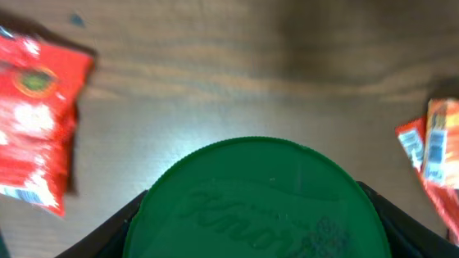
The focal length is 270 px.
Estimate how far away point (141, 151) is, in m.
0.266
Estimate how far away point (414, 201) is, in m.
0.263
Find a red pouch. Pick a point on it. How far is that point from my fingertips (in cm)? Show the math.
Where the fingertips would meet: at (247, 211), depth ≈ 9.5 cm
Red pouch: at (38, 70), depth ≈ 23.4 cm
Ahead = object depth − fingertip depth = 23.4 − 9.5 = 13.9 cm
Right of the fingertips ≈ -18.6 cm
Down from the fingertips ≈ -7.3 cm
Distance = √(ahead² + right² + down²) = √(13.9² + (-18.6)² + (-7.3)²) = 24.3 cm
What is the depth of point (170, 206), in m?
0.064
